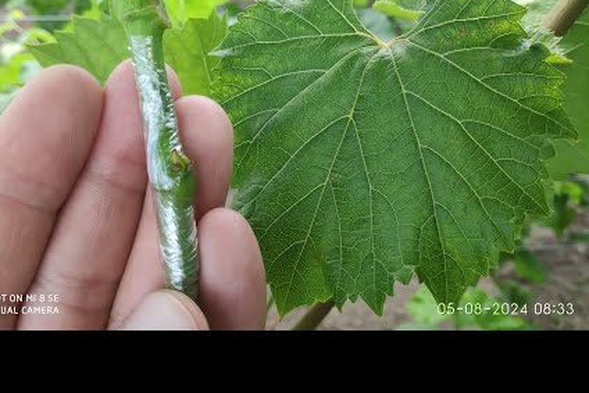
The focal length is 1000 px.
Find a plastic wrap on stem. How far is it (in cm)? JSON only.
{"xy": [167, 170], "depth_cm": 23.4}
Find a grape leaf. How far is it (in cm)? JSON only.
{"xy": [385, 139], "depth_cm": 24.7}
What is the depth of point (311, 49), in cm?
25.3
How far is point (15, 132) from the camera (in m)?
0.251
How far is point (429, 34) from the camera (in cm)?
24.8
